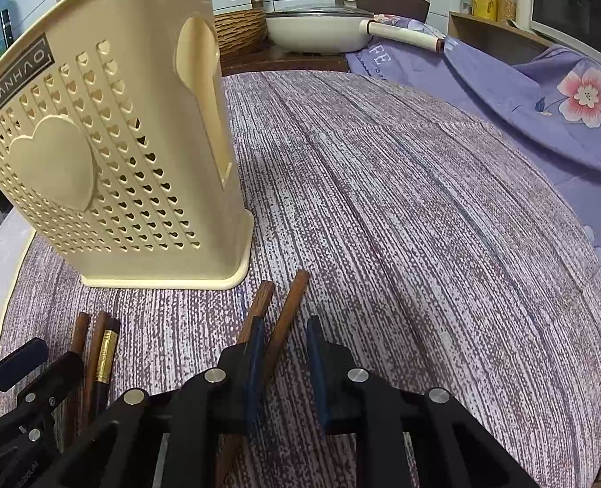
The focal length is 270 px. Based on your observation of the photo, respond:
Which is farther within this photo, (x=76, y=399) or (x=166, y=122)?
(x=76, y=399)

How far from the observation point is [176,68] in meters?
0.063

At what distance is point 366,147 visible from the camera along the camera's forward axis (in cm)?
23.5

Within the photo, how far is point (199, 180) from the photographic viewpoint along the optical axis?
0.314ft

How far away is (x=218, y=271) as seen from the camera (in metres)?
0.139

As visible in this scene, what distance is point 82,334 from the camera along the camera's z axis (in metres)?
0.124

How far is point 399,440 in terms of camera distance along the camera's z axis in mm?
49

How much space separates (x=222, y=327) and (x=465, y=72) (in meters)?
0.648

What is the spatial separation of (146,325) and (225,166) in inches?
3.93

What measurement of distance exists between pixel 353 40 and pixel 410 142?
46.3cm

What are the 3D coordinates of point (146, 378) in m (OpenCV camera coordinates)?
(-0.080, 0.071, 0.112)

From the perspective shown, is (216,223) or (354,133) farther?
(354,133)

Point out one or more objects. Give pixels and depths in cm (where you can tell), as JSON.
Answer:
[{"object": "woven basin", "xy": [240, 26], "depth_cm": 51.5}, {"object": "white pan", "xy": [314, 29], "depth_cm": 47.2}, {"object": "flowered purple cover", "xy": [547, 103]}]

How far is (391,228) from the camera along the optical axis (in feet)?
0.555

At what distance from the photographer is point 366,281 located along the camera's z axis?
145 mm

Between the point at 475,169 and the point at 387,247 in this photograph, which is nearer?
the point at 387,247

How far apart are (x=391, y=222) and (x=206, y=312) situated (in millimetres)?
128

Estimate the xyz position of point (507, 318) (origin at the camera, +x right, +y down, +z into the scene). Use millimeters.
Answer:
(125, 43, 121)
